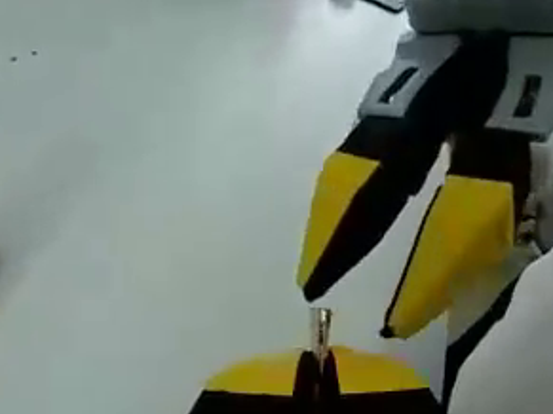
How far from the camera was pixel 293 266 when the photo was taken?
32.8 cm

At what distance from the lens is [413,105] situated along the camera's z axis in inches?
5.47

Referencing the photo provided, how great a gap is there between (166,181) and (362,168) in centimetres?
26.8

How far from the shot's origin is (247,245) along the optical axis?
0.335 metres

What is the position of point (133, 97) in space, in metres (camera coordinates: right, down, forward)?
(-0.169, -0.124, 0.438)

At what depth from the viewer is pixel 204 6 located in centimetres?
64.3

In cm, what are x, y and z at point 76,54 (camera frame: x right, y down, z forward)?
(-28.2, -20.3, 47.9)

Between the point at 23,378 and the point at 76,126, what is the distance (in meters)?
0.268

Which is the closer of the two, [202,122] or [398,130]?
[398,130]

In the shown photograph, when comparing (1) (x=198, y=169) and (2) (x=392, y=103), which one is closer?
(2) (x=392, y=103)

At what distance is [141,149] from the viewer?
1.266 ft

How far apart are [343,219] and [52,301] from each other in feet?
0.816

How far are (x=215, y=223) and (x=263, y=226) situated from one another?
0.041 meters

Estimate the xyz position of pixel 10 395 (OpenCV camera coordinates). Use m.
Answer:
(-0.185, 0.135, 0.210)

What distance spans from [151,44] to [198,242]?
1.131ft

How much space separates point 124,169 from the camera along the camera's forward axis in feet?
1.193

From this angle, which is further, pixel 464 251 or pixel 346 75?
pixel 346 75

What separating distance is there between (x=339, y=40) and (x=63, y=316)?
585 millimetres

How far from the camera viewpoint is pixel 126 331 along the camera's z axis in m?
0.266

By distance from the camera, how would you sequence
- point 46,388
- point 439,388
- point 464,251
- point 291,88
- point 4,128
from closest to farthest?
point 464,251 < point 46,388 < point 439,388 < point 4,128 < point 291,88

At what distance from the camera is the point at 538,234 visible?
101.2cm

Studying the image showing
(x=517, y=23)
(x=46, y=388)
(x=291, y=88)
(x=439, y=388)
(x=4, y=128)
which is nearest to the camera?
(x=517, y=23)

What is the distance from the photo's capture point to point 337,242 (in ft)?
0.395
